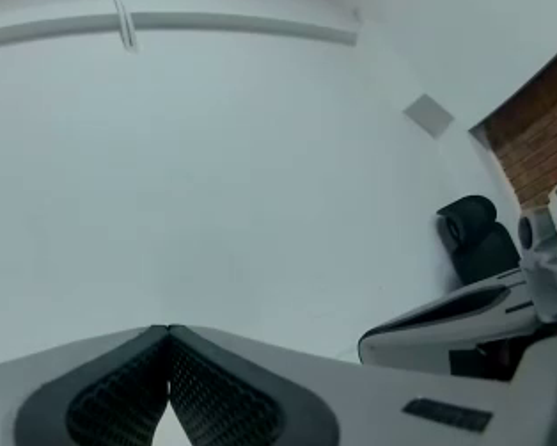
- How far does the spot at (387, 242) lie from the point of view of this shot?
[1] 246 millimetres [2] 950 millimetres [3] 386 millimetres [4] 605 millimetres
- 2
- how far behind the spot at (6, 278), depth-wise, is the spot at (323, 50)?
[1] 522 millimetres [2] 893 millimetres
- 2
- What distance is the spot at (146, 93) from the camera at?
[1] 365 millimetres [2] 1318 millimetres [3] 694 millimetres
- 3
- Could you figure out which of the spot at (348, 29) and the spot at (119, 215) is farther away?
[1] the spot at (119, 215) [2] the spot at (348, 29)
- 2
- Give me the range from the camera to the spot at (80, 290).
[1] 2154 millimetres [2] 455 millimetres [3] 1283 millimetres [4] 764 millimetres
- 2
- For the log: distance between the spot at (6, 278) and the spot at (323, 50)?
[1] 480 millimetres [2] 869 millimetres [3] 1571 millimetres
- 3
